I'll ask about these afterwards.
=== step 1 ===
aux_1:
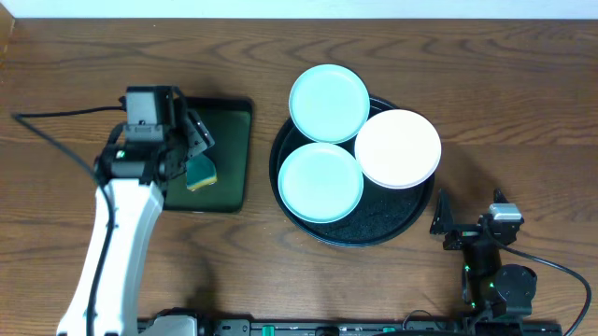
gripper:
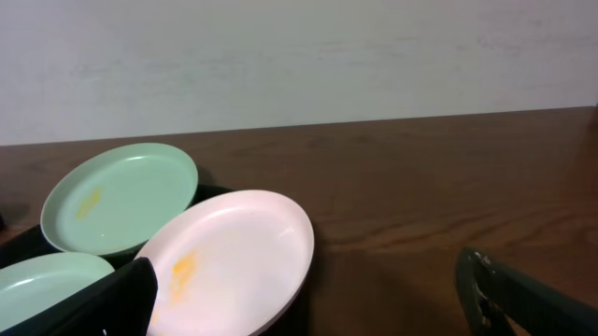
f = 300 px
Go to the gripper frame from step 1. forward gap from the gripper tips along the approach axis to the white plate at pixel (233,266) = 160 millimetres
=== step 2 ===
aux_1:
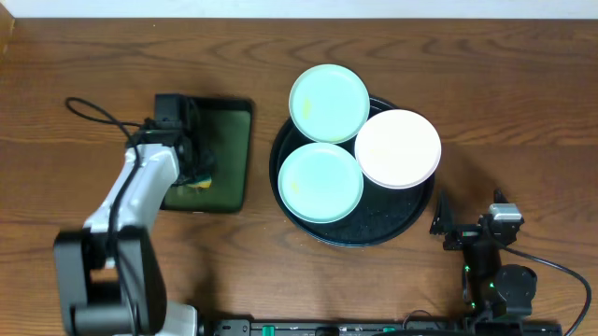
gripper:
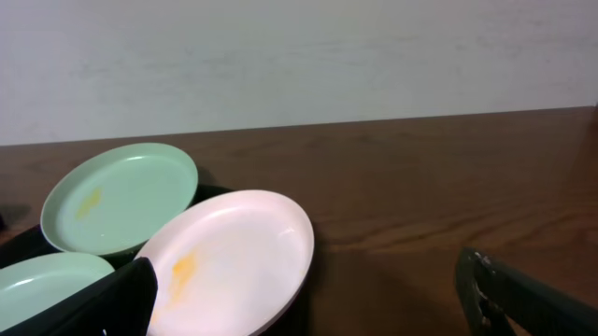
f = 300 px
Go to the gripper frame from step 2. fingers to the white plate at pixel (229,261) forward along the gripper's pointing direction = 166 millimetres
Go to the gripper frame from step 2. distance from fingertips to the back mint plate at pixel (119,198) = 379 millimetres
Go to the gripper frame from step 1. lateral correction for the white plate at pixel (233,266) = Left
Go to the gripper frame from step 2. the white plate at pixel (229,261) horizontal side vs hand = Left
